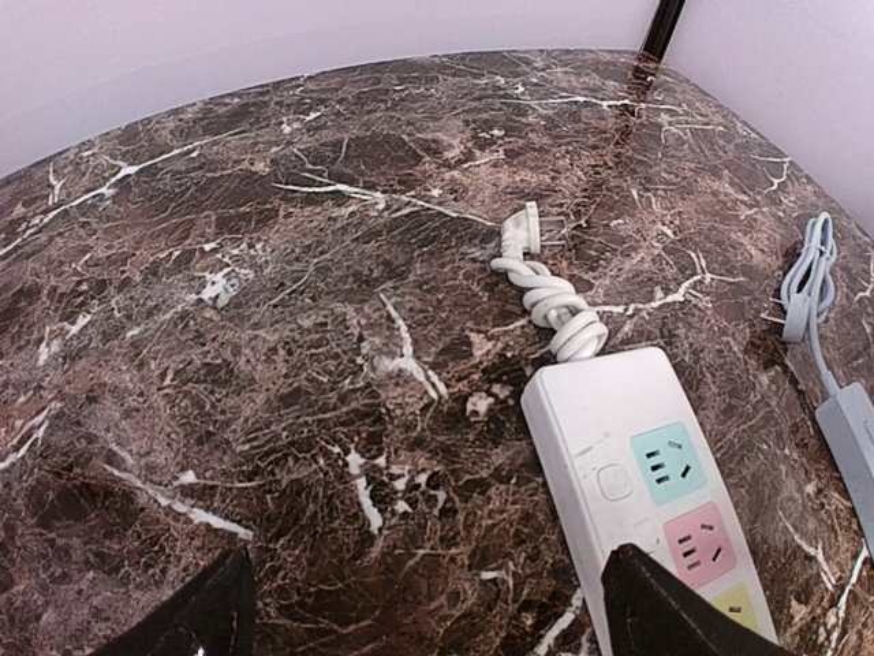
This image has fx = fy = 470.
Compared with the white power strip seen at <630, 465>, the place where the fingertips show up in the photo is lower.
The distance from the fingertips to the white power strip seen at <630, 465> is 126 mm.
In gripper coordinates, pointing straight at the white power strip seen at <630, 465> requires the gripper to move down.
